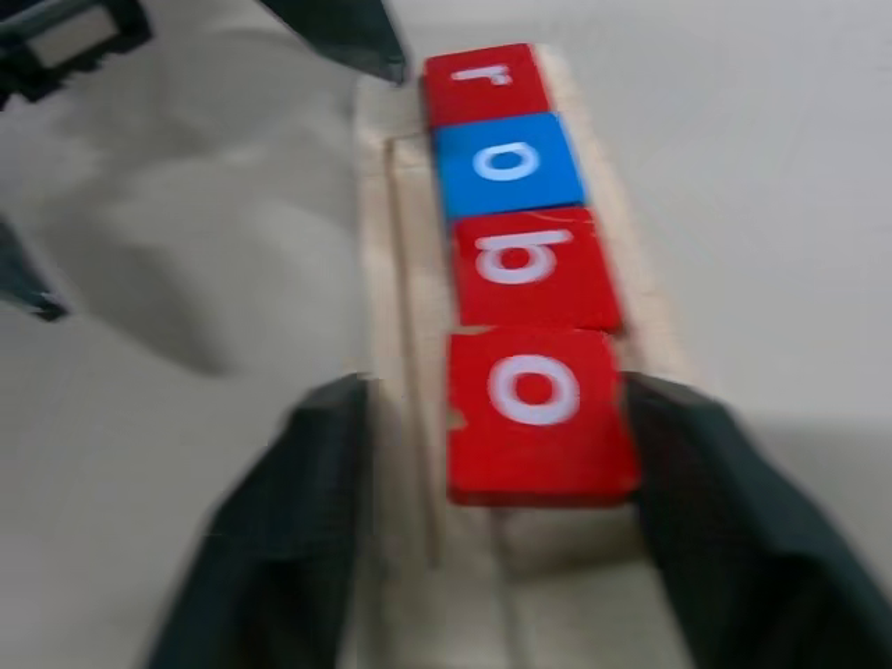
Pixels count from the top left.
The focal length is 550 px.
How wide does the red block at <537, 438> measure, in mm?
28 mm
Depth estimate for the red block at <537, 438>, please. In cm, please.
9.3 cm
